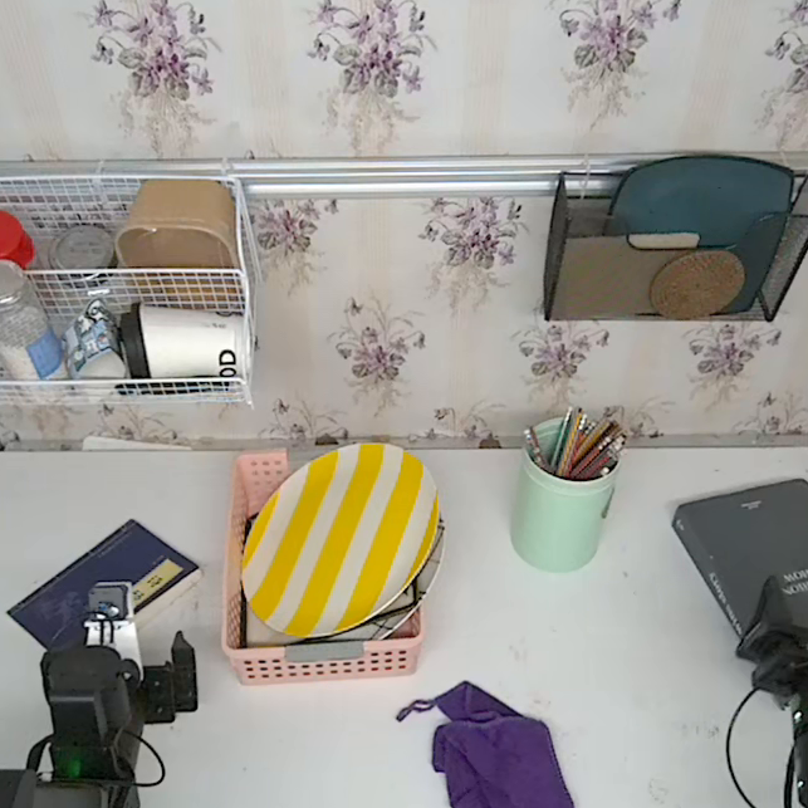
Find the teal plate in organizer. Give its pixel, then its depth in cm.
(667, 202), 93.9 cm
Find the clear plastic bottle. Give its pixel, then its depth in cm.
(5, 312), 87.6 cm
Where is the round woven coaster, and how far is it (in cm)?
(687, 284), 99.1 cm
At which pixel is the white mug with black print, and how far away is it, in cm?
(155, 339), 93.9 cm
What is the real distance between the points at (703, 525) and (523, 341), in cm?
31.9
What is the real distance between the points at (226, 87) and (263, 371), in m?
0.362
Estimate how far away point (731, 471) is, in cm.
120.5
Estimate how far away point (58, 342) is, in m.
0.957
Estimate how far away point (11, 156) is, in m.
0.973
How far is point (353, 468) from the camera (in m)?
1.093
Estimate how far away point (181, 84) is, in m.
0.924
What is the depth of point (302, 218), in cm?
104.1
